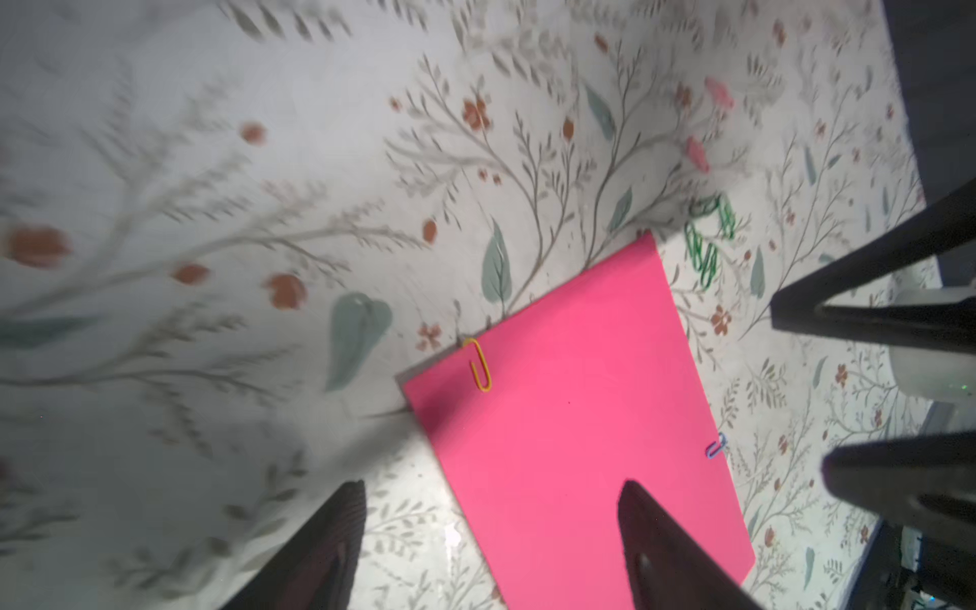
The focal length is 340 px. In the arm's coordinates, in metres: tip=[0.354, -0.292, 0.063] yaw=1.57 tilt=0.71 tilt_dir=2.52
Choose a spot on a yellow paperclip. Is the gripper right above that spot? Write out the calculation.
Yellow paperclip: pixel (486, 388)
Where the gripper would land: (441, 454)
Error right in the picture: about 0.019 m
Error up in the picture: about 0.022 m
Picture right, in the arm's axes = (cos(yaw), sin(yaw)) = (cos(1.57), sin(1.57)) = (0.001, 1.000)
Picture up, in the arm's axes = (-sin(yaw), cos(yaw)) = (-1.000, 0.001)
Move = error right * picture right + error up * picture up = 0.019 * (0.001, 1.000) + 0.022 * (-1.000, 0.001) = (-0.022, 0.019) m
Target = tip + move = (0.354, -0.292) + (-0.022, 0.019) = (0.332, -0.273) m
Distance to move = sqrt((-0.022)^2 + 0.019^2) = 0.029 m
Lined up (within 0.02 m)? 0.029 >= 0.02, so no
